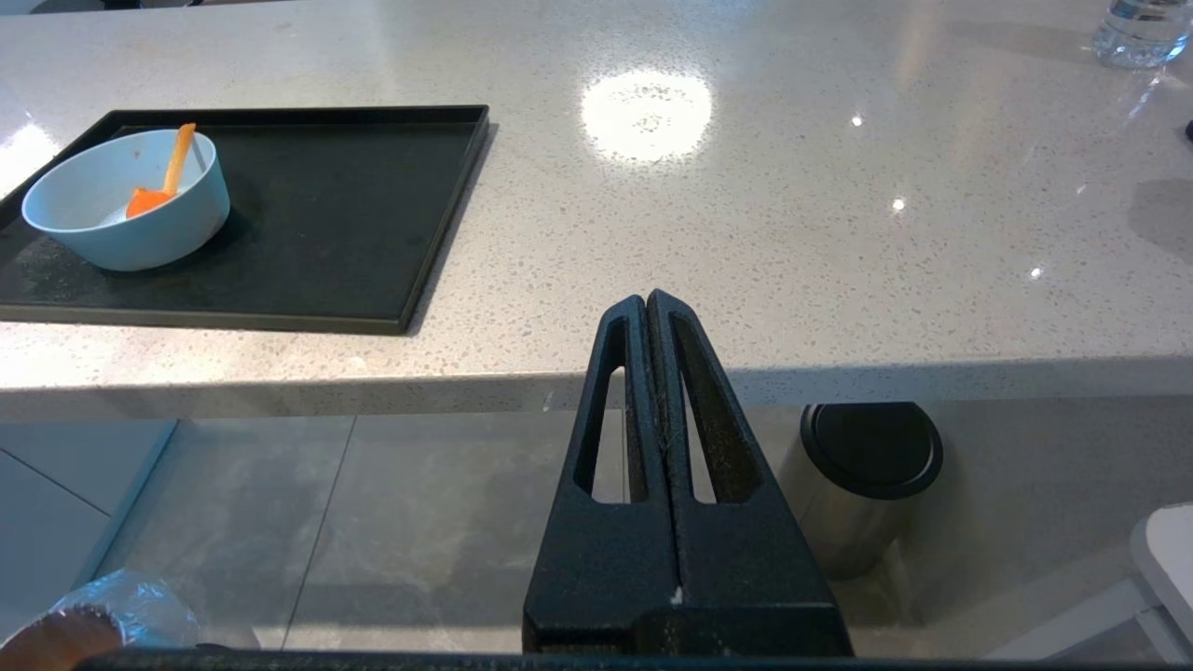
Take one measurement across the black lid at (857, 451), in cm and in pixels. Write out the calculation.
Physical span ≈ 18.3 cm
Endpoints: (805, 451), (941, 451)
Span in pixels = 941 - 805 = 136 px
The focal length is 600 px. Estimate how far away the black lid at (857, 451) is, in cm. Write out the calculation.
Depth = focal length · physical span / span in pixels = 600 · 18.3 / 136 = 80.7 cm
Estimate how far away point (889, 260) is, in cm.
36.3
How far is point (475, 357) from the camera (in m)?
0.330
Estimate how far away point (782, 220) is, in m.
0.391
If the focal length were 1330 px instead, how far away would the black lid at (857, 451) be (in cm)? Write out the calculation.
Depth = focal length · physical span / span in pixels = 1330 · 18.3 / 136 = 179.0 cm
